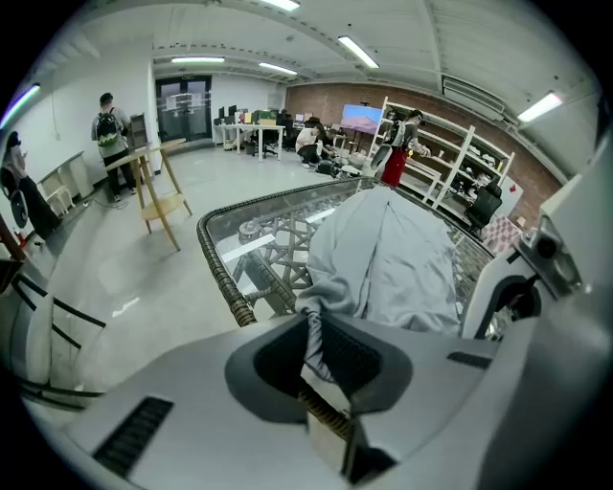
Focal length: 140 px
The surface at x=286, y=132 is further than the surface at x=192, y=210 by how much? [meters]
2.39 meters
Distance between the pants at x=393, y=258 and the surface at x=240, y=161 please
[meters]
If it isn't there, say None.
3.47 meters
